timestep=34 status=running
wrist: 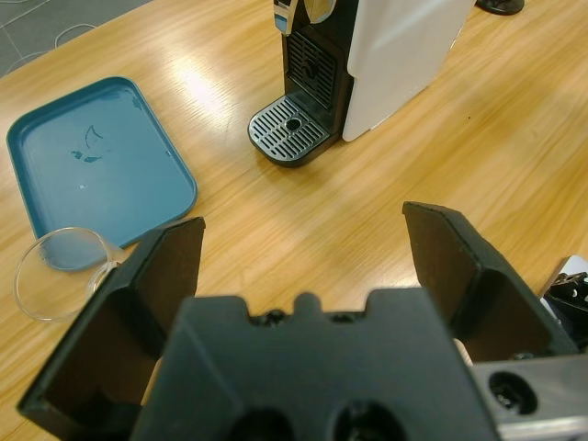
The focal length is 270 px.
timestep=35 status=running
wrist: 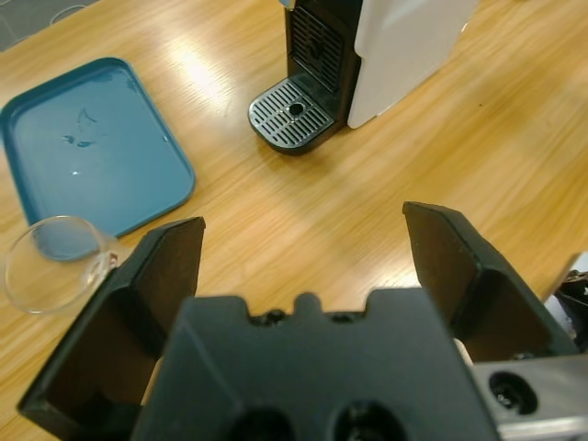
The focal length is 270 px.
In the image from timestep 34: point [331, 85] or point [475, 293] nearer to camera Point [475, 293]
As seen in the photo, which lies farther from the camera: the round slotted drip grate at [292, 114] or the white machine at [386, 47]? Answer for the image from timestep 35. The round slotted drip grate
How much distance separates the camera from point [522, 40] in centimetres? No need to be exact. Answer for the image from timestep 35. Approximately 40 cm
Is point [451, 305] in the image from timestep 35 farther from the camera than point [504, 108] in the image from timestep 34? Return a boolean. False
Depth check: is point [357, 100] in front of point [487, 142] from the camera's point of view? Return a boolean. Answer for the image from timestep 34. True
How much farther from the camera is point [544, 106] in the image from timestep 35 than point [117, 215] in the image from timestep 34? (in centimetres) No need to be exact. 6 cm
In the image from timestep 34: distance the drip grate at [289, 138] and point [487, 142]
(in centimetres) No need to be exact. Approximately 26 cm
